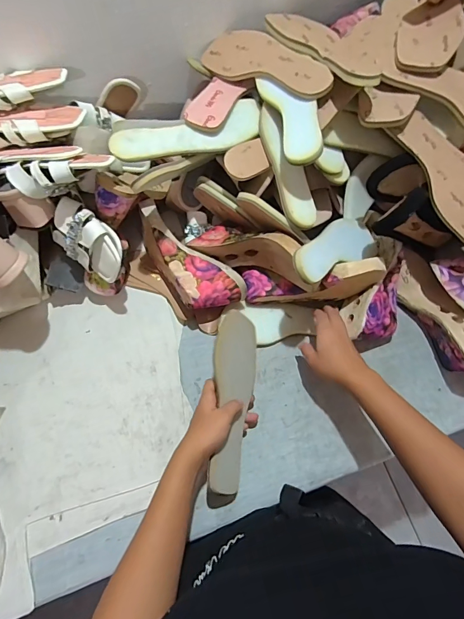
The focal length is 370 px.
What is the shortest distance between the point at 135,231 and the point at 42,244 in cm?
15.4

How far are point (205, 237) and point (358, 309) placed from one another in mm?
269

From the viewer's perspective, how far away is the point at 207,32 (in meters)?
0.603

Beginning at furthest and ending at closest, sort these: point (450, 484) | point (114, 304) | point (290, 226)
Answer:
point (114, 304) > point (290, 226) > point (450, 484)

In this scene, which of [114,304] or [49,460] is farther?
[114,304]

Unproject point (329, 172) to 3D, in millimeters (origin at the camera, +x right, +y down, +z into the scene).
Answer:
(144, -202, 549)

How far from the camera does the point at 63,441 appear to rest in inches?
21.40

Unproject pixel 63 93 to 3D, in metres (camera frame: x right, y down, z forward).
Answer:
(-0.278, -0.356, 0.613)

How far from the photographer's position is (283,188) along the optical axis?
1.730ft

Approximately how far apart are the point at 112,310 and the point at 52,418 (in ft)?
0.619

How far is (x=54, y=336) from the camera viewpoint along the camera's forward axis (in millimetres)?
612

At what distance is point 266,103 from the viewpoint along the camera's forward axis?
566mm

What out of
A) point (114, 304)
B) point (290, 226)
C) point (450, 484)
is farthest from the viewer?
point (114, 304)

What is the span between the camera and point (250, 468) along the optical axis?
1.768 ft

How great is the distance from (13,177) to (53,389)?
1.009ft

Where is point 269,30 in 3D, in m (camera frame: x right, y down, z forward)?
(0.059, -0.434, 0.578)

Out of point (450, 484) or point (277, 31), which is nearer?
point (450, 484)

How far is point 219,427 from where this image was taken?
1.527 feet

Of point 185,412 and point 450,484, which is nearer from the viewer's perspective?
point 450,484

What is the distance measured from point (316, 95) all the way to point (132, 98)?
31.7 cm

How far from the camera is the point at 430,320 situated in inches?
23.59

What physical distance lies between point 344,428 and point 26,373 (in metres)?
0.499

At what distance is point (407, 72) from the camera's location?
509 mm
